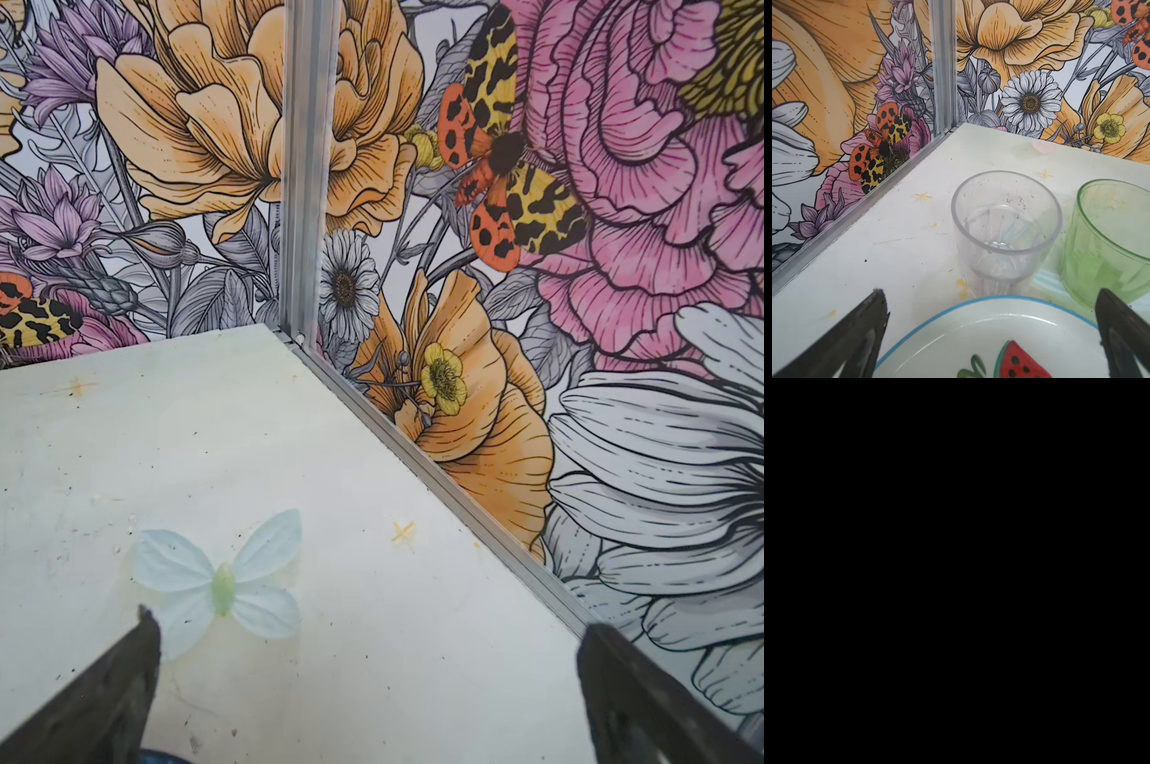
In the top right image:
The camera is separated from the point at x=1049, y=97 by 41.2 centimeters.
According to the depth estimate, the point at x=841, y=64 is 28.2 centimeters from the camera.
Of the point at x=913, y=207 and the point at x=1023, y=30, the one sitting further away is the point at x=1023, y=30.
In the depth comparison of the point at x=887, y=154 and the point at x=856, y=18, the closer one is the point at x=856, y=18.
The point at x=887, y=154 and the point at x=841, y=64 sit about 14.5 centimeters from each other.
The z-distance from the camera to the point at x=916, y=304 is 19.7 centimeters.
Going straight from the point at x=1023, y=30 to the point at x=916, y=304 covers 43.9 centimeters.
